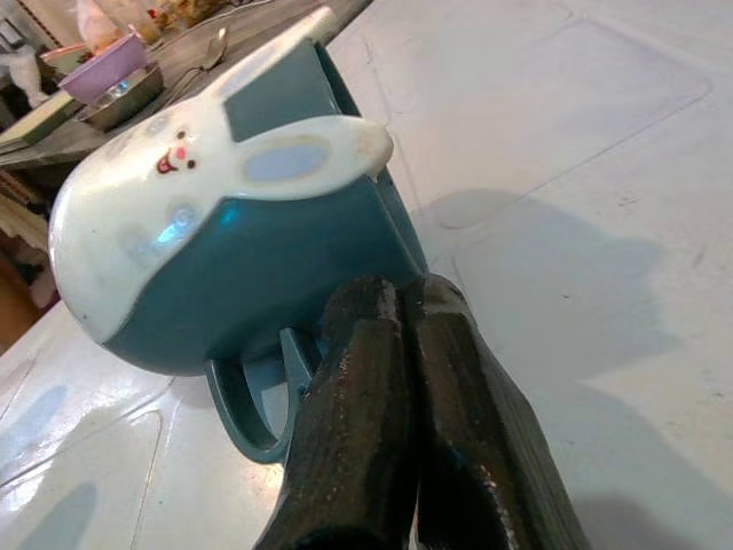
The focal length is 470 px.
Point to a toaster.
Can't see any toaster.
Does this frame include the handle?
Yes.
Which of these is closer to the viewer: the spot at pixel column 124, row 282 or the spot at pixel column 368, row 329?
spot at pixel column 368, row 329
